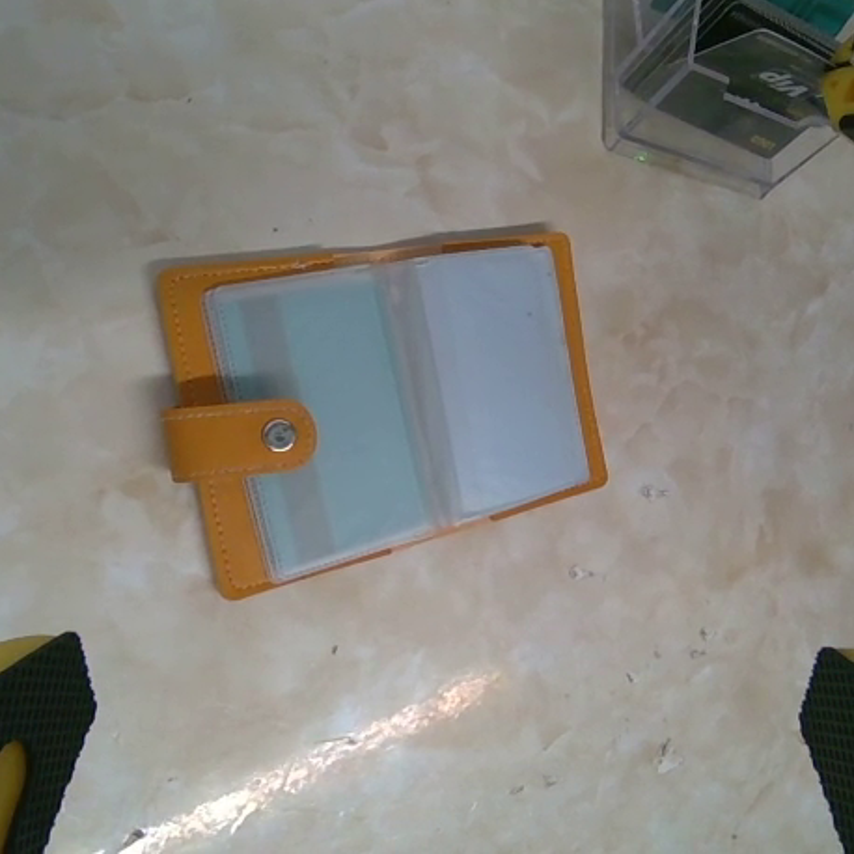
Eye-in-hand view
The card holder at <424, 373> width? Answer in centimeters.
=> about 10.1 cm
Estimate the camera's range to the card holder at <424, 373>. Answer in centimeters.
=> about 25.5 cm
